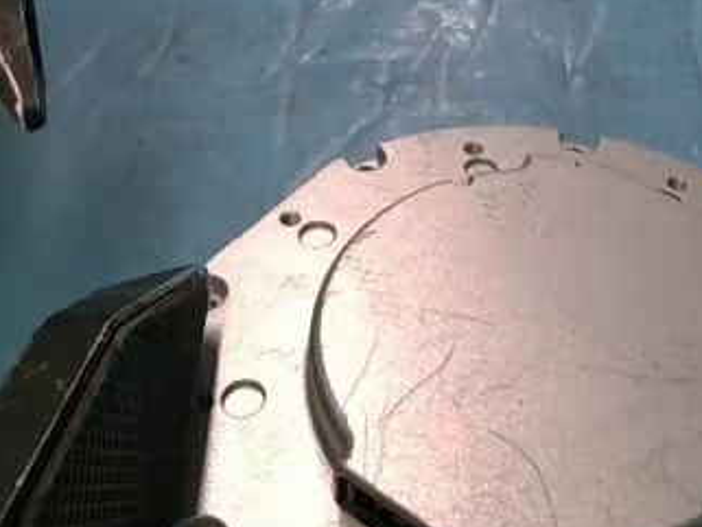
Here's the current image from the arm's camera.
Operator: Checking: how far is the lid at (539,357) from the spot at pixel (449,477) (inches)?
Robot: 0.7 in.
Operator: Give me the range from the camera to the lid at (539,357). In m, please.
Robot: 0.092 m.
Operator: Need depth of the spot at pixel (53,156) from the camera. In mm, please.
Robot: 224 mm.
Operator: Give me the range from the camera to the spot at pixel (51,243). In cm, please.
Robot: 20.1 cm.
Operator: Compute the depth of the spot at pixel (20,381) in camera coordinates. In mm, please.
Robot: 74 mm.
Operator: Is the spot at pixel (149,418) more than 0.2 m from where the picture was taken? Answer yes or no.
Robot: No.
